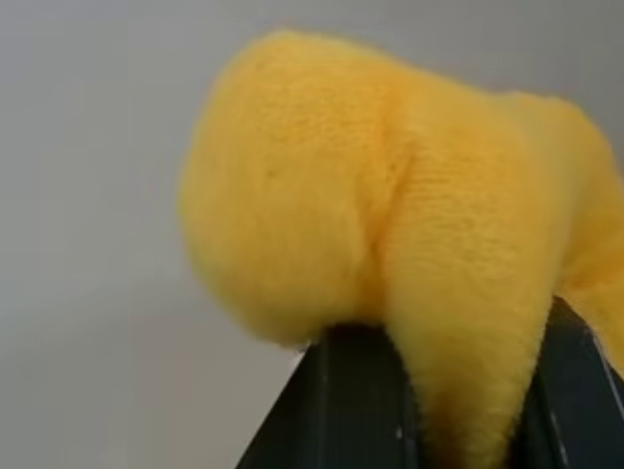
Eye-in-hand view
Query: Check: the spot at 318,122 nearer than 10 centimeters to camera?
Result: yes
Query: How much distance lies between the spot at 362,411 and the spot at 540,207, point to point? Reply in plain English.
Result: It comes to 2.6 centimeters.
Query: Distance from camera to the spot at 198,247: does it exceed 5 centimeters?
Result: yes
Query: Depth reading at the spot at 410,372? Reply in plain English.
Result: Close to 6.9 centimeters.
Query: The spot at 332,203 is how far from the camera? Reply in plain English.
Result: That's 7.5 centimeters.
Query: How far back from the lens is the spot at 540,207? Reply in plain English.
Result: That's 7.4 centimeters.
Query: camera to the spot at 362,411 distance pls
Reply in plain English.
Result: Around 6.4 centimeters.
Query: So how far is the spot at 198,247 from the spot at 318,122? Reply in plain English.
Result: Estimated: 1.8 centimeters.
